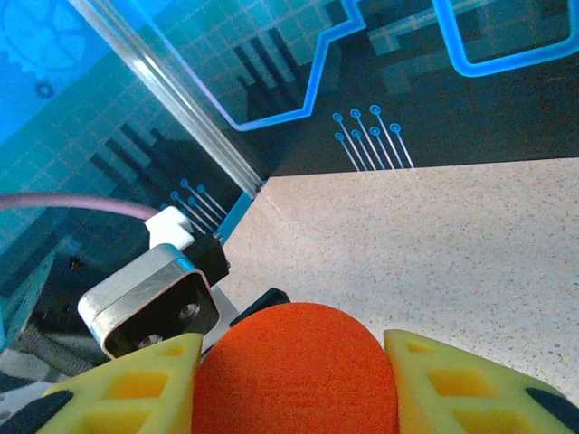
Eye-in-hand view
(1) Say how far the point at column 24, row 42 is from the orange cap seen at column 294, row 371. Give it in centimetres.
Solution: approx. 74.8 centimetres
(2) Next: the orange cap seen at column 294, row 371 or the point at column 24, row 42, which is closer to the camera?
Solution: the orange cap seen at column 294, row 371
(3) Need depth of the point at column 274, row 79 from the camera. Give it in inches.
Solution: approx. 23.7 inches
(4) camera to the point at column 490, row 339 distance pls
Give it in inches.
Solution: approx. 14.4 inches
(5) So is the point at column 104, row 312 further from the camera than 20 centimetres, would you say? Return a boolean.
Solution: false
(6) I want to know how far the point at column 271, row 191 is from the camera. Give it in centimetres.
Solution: approx. 81.7 centimetres
